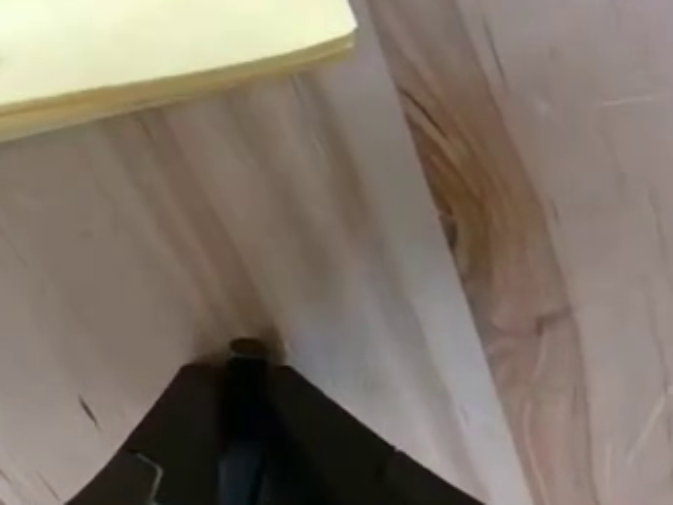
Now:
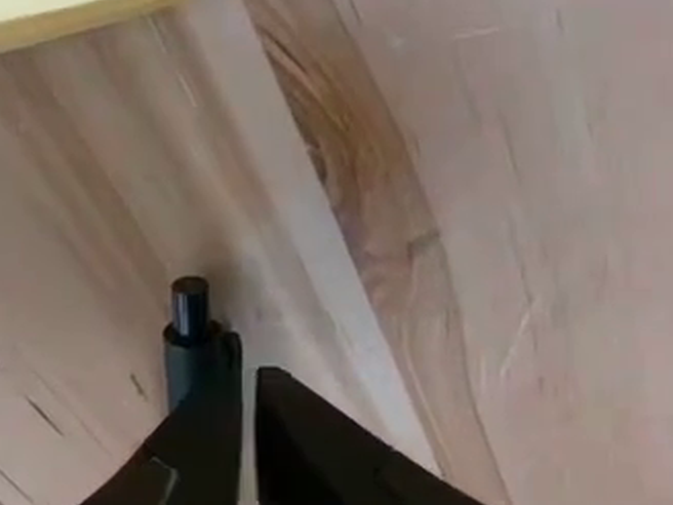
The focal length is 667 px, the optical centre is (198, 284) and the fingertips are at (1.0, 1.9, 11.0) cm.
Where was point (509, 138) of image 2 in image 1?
[658, 212]
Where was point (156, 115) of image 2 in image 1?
[284, 176]
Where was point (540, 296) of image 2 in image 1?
out of view
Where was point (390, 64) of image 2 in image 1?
[534, 130]
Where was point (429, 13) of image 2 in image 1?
[580, 78]
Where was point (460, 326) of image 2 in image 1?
[587, 409]
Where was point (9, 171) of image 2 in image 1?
[128, 227]
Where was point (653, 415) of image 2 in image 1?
out of view
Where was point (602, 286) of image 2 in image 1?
out of view
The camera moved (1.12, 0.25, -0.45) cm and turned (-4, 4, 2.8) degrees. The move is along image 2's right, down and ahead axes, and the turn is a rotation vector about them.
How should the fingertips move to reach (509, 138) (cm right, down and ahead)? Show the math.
In image 1: (658, 212)
Lens distortion: small
Without the rotation = (658, 212) rotated by (4, -4, -2.8) degrees = (592, 148)
Disparity in x = 592 − 509 = 83 px
Pixels from centre = 592 − 198 = 394 px
Depth = (focal length × move right − pixels from centre × move ahead) / disparity = (667 × 1.12 − 394 × (-0.45)) / 83 = (747.04 − (-177.3)) / 83 = 924.34 / 83 = 11.1 cm
Right of the camera = (x − centre x) × depth / focal length = (509 − 198) × 11.1 / 667 = 5.2 cm
Down from the camera = (y − centre y) × depth / focal length = (138 − 284) × 11.1 / 667 = -2.4 cm
From the fingertips = (right, down, depth) − fingertips = (5.2, -2.4, 11.1) − (1.0, 1.9, 11.0) = (4.2, -4.3, 0.1) cm
Between the fingers? no
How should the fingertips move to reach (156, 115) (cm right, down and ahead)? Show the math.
In image 1: (284, 176)
Lens distortion: small
Without the rotation = (284, 176) rotated by (4, -4, -2.8) degrees = (231, 125)
Disparity in x = 231 − 156 = 75 px
Pixels from centre = 231 − 198 = 33 px
Depth = (focal length × move right − pixels from centre × move ahead) / disparity = (667 × 1.12 − 33 × (-0.45)) / 75 = (747.04 − (-14.85)) / 75 = 761.89 / 75 = 10.2 cm
Right of the camera = (x − centre x) × depth / focal length = (156 − 198) × 10.2 / 667 = -0.6 cm
Down from the camera = (y − centre y) × depth / focal length = (115 − 284) × 10.2 / 667 = -2.6 cm
From the fingertips = (right, down, depth) − fingertips = (-0.6, -2.6, 10.2) − (1.0, 1.9, 11.0) = (-1.6, -4.5, -0.8) cm
Between the fingers? no
